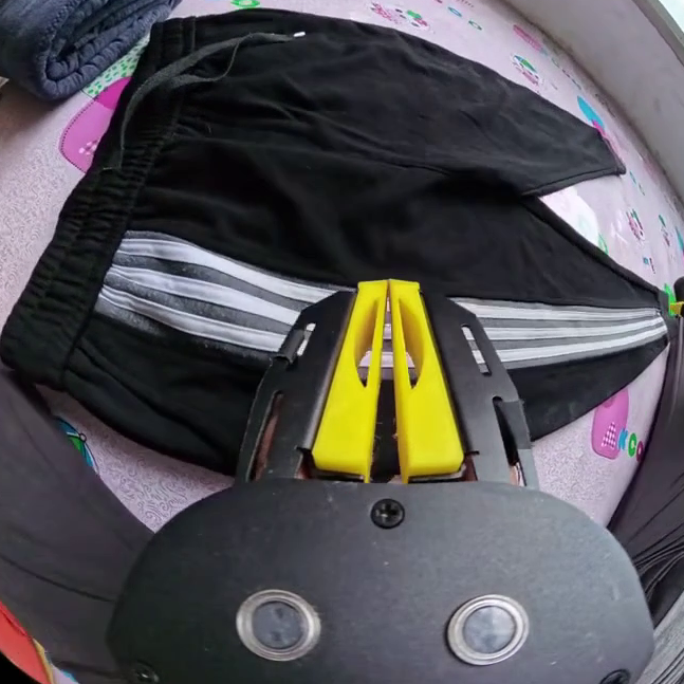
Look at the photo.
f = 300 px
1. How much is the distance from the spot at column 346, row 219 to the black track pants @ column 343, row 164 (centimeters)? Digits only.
5.6
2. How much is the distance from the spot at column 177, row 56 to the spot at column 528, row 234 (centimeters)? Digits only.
51.1
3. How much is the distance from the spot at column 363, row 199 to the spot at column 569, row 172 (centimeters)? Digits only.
48.6
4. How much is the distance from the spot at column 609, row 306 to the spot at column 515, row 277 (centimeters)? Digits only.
27.0
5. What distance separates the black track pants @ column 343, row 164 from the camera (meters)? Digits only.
0.250
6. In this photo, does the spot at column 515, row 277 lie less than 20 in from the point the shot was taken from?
Yes
